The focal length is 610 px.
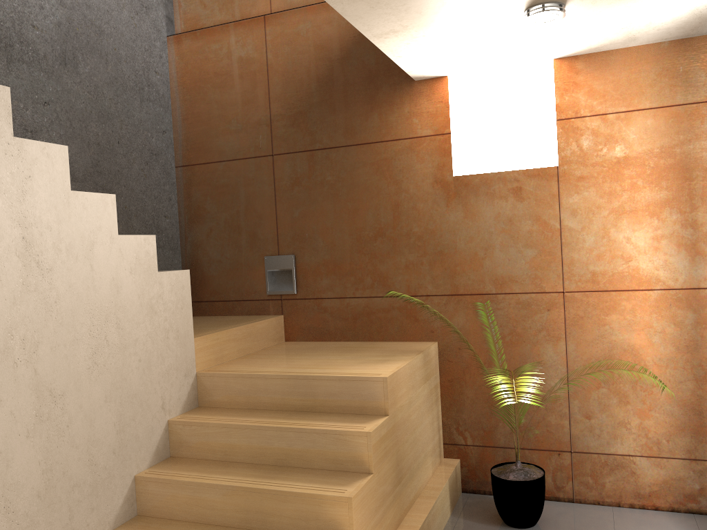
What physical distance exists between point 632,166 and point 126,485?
299cm

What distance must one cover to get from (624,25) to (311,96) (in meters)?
1.89

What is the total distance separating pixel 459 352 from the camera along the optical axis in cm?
371

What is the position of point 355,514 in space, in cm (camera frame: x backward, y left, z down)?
(-239, -1, 98)

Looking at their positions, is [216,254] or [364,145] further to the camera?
[216,254]

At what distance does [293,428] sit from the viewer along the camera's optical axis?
2727 millimetres

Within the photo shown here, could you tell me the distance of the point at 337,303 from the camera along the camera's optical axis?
398 cm

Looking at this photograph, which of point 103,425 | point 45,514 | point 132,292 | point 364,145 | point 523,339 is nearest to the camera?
point 45,514

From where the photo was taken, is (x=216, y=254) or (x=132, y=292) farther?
(x=216, y=254)

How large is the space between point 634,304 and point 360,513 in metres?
1.92

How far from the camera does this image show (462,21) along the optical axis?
9.12 ft

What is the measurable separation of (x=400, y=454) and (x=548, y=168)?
178 centimetres

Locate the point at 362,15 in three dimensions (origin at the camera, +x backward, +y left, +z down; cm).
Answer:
(-264, -4, -107)

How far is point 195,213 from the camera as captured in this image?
14.3 feet

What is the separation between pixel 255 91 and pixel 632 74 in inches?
91.4

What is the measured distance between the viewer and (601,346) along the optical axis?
342 cm

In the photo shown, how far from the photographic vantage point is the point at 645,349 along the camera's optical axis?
334cm

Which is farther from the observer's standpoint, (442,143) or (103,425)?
(442,143)

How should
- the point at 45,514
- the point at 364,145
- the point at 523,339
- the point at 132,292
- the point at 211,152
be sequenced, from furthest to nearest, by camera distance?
the point at 211,152, the point at 364,145, the point at 523,339, the point at 132,292, the point at 45,514

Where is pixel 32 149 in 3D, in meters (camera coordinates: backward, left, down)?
(-2.32, 1.21, -0.44)

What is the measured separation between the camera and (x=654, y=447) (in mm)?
3343

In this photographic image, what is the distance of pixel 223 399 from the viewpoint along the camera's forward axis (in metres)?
3.15

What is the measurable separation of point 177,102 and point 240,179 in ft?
2.50
